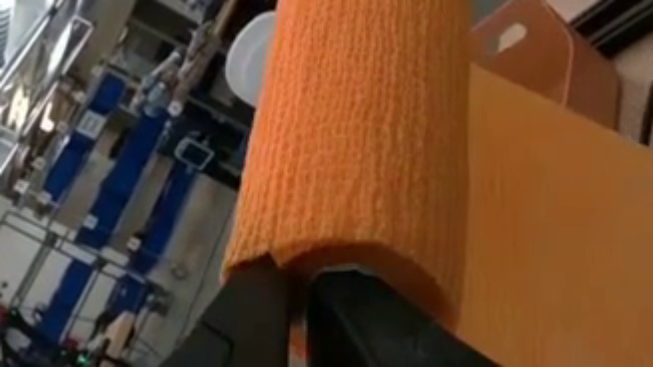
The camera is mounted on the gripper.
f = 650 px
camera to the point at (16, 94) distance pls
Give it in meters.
Approx. 4.75 meters.
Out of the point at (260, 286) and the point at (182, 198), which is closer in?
The point at (260, 286).
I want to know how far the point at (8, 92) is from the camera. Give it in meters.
Approx. 4.73 meters.
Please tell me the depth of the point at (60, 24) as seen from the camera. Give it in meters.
Approx. 4.83 meters.
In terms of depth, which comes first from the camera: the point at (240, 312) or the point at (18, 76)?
The point at (240, 312).
